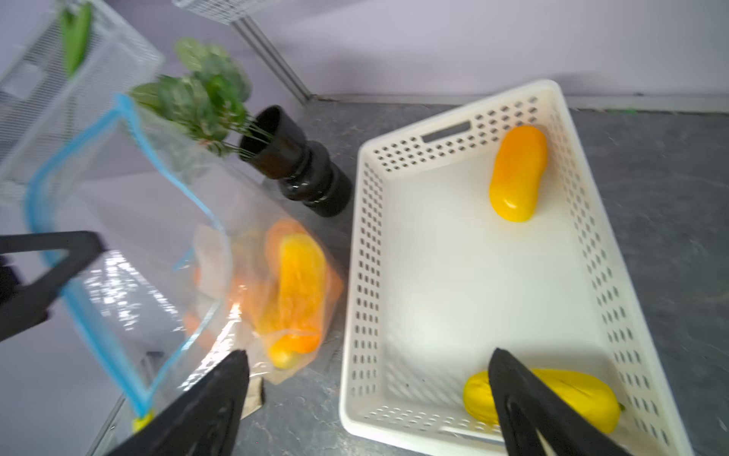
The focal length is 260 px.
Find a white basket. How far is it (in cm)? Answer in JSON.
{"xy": [366, 236], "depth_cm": 35.5}
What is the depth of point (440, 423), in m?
0.245
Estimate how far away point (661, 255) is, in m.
0.246
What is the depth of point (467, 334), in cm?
29.8
